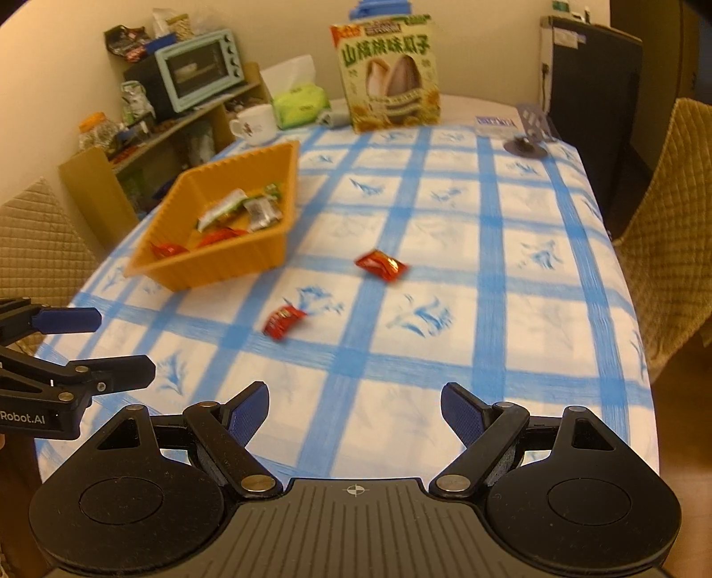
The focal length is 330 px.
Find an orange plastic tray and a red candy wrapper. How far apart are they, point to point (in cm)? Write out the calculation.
Orange plastic tray: at (201, 187), depth ≈ 49.9 cm
Red candy wrapper: at (386, 267), depth ≈ 32.9 cm
Offset across the image ≈ 33.7 cm
Depth offset = 49.9 - 32.9 = 17.0 cm
Total distance = √(offset across the image² + depth offset²) = √(33.7² + 17.0²) = 37.7 cm
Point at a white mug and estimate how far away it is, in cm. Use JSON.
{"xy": [256, 123], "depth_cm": 63.4}
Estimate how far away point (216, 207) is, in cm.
45.1
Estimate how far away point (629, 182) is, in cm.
75.3
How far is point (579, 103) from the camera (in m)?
0.669
